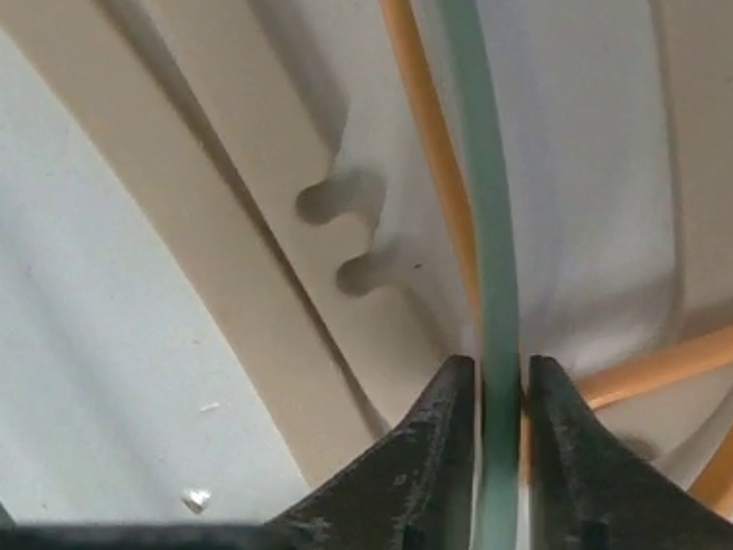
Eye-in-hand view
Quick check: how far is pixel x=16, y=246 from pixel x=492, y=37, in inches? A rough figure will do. 4 inches
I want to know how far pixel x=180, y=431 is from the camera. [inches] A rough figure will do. 7 inches
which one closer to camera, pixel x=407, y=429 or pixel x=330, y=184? pixel x=407, y=429
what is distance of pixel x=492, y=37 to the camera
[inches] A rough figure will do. 6 inches
